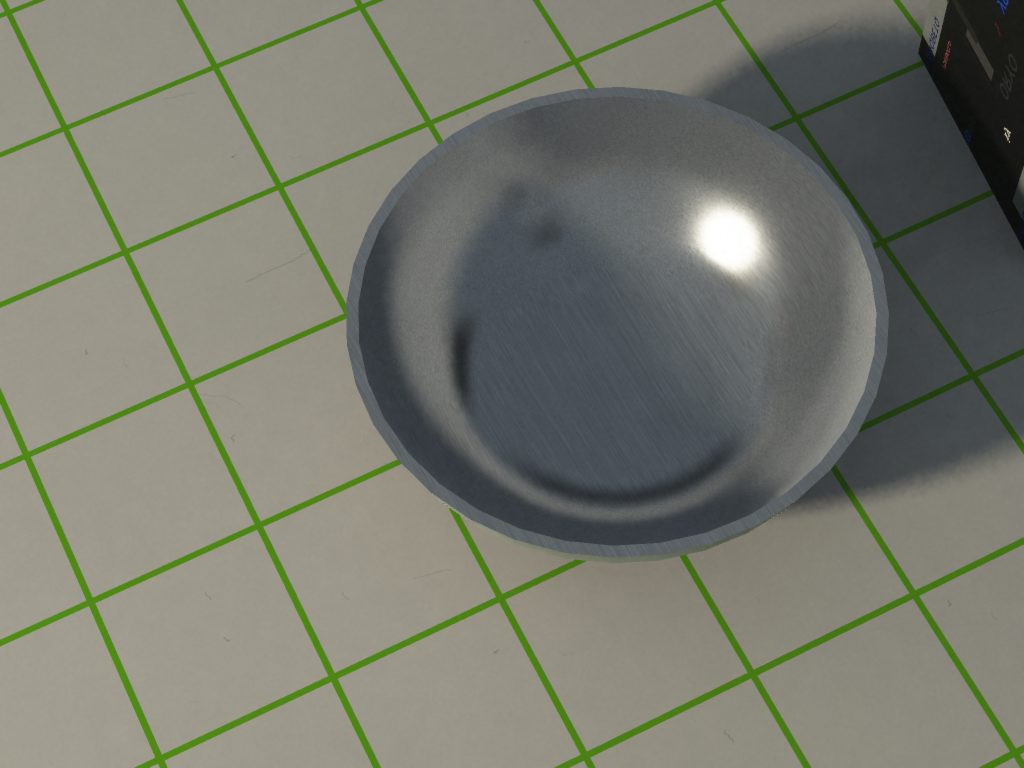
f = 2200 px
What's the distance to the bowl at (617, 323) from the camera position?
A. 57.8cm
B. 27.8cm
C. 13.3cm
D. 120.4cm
A.
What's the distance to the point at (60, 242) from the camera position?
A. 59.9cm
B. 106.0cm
A.
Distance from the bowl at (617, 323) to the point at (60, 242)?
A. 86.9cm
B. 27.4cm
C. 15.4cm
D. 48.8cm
C.
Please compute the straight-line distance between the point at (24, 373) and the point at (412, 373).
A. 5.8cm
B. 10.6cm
B.
